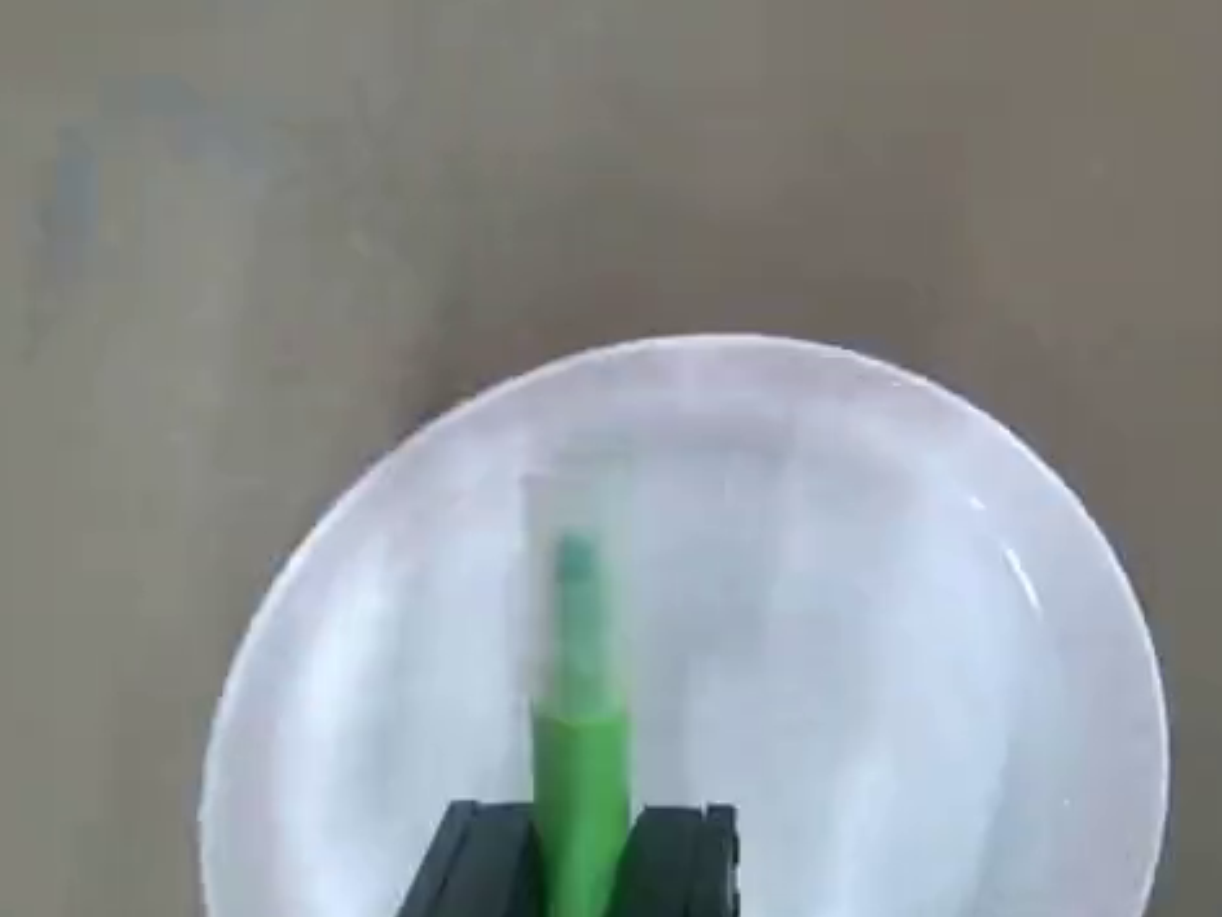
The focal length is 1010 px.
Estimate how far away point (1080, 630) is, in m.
0.195
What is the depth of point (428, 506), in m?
0.180
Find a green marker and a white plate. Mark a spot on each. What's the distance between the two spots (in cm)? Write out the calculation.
Green marker: at (581, 783), depth ≈ 13.2 cm
White plate: at (886, 635), depth ≈ 19.4 cm
Gap across the image ≈ 5.7 cm
Depth gap = 19.4 − 13.2 = 6.2 cm
Total distance = √(gap across the image² + depth gap²) = √(5.7² + 6.2²) = 8.4 cm
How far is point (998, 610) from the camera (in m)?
0.195
